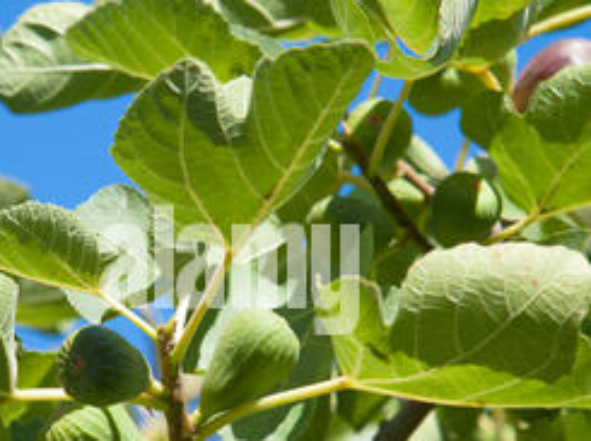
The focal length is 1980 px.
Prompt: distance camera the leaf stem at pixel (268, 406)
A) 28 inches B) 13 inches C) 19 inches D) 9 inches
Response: A

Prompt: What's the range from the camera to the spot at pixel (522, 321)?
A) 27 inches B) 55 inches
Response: A

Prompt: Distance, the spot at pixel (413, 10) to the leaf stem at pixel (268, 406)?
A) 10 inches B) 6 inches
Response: B

